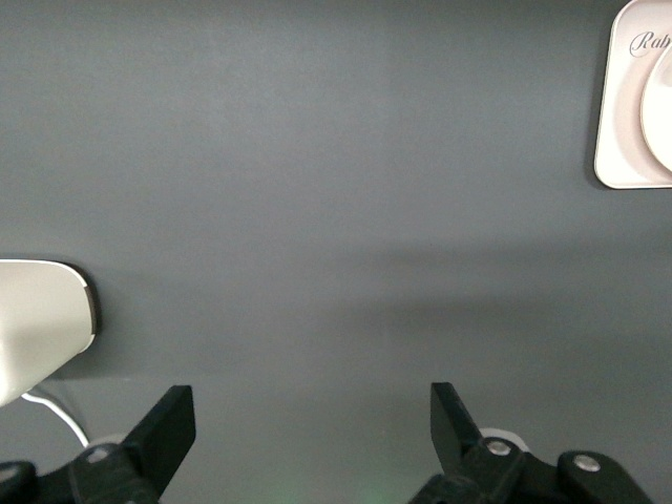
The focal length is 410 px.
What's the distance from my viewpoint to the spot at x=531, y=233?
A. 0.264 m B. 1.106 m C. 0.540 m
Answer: C.
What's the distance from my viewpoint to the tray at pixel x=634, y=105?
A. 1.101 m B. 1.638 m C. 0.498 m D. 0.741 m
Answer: C.
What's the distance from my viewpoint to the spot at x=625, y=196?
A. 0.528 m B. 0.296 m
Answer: A.
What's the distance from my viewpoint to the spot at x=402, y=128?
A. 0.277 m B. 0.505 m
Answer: B.
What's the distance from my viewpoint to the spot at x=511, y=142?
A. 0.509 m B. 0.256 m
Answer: A.
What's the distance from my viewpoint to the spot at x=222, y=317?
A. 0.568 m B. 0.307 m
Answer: A.
